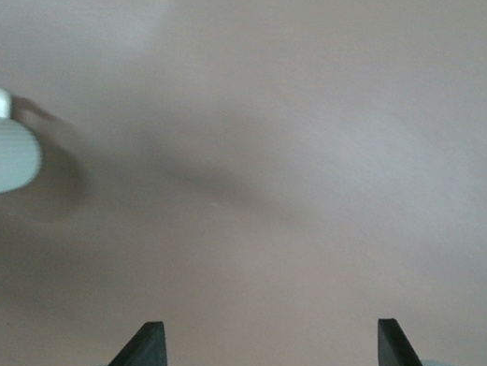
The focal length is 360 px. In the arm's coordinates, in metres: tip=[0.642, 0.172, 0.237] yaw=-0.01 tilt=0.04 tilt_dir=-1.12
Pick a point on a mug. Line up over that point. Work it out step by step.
Mug: at (17, 144)
Going straight down, the gripper lands at: (281, 215)
Error right in the image: about -0.255 m
Error up in the image: about 0.081 m
Image right, in the arm's axes = (cos(yaw), sin(yaw)) = (cos(-0.01), sin(-0.01)) = (1.000, -0.010)
Image up, in the arm's axes = (-sin(yaw), cos(yaw)) = (0.010, 1.000)
Move = error right * image right + error up * image up = -0.255 * (1.000, -0.010) + 0.081 * (0.010, 1.000) = (-0.254, 0.084) m
Goal = tip + move = (0.642, 0.172) + (-0.254, 0.084) = (0.388, 0.256) m
Length of the move = sqrt((-0.254)^2 + 0.084^2) = 0.268 m
Lined up before the move (within 0.02 m)? 0.268 >= 0.02, so no
